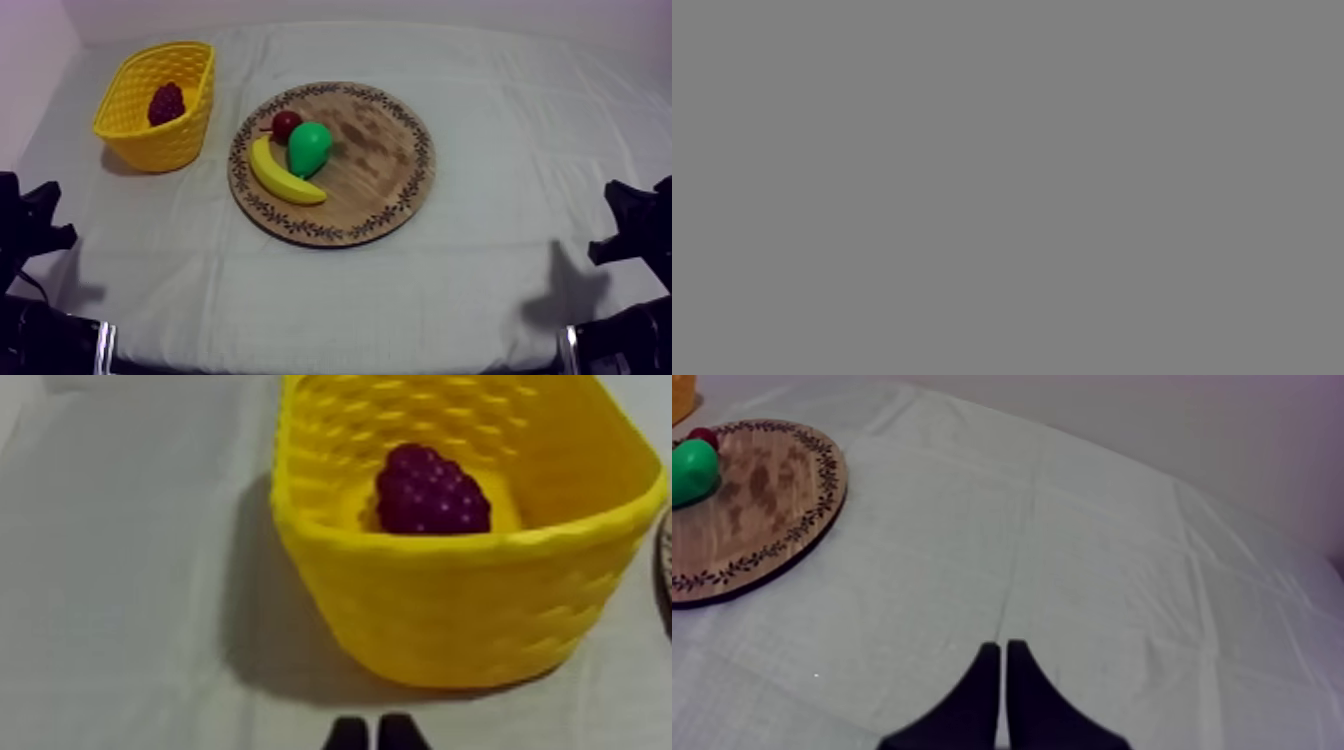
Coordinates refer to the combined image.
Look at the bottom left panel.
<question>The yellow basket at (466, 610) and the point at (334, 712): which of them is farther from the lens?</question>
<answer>point at (334, 712)</answer>
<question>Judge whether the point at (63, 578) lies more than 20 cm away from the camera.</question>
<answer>yes</answer>
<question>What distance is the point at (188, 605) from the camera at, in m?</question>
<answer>0.41</answer>
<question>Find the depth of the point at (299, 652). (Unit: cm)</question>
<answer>38</answer>
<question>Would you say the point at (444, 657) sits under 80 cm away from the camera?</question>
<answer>yes</answer>
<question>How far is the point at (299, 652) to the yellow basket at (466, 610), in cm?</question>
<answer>12</answer>
